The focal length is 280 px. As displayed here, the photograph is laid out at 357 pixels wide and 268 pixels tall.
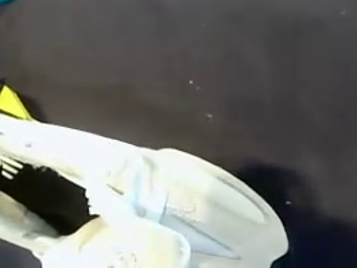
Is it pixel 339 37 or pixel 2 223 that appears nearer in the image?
pixel 2 223

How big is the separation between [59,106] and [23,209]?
10.0cm

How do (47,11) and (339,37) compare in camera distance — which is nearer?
(339,37)

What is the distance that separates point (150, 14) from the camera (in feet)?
0.84

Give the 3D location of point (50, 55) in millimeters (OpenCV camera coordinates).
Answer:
(-128, -86, 266)

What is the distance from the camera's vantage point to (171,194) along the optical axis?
0.447 feet

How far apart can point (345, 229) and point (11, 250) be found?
0.994 ft

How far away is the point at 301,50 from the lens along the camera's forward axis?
223 millimetres

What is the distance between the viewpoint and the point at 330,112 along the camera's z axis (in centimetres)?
20.8

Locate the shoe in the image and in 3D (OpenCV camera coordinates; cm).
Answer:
(204,202), at (1.3, 3.5, 14.3)

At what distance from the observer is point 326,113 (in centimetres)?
20.8

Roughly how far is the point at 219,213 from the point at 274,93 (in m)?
0.12

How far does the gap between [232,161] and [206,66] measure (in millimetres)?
81

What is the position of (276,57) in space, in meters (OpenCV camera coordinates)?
(0.083, -0.068, 0.225)

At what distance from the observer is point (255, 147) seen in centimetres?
21.1

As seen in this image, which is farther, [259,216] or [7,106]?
[7,106]

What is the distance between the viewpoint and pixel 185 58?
23.8 cm

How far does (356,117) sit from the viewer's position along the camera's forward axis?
0.20m
